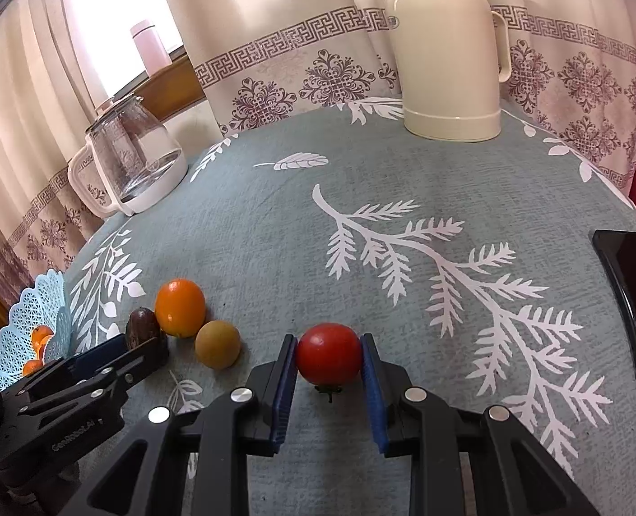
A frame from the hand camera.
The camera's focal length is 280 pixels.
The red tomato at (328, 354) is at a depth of 103 millimeters.
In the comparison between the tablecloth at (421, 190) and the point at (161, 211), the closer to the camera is the tablecloth at (421, 190).
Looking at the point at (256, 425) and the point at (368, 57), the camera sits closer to the point at (256, 425).
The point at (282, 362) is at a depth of 95 millimeters.
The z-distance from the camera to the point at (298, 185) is 261 millimeters.
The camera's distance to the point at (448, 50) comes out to 194 millimeters.
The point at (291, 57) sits 424 millimeters from the camera.
